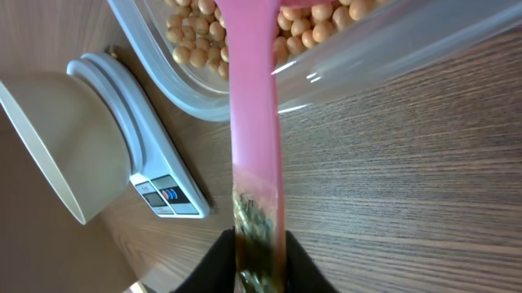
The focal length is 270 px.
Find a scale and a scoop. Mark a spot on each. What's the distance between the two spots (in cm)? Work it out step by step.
Scale: pixel (161, 180), depth ≈ 30.2 cm
Scoop: pixel (247, 13), depth ≈ 7.5 cm
Offset in the image plane ≈ 13.2 cm
Depth offset = 30.2 − 7.5 = 22.7 cm
Total distance = √(offset in the image plane² + depth offset²) = √(13.2² + 22.7²) = 26.3 cm
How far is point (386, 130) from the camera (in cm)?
12.8
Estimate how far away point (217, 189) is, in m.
0.267
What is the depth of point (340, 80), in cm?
6.1
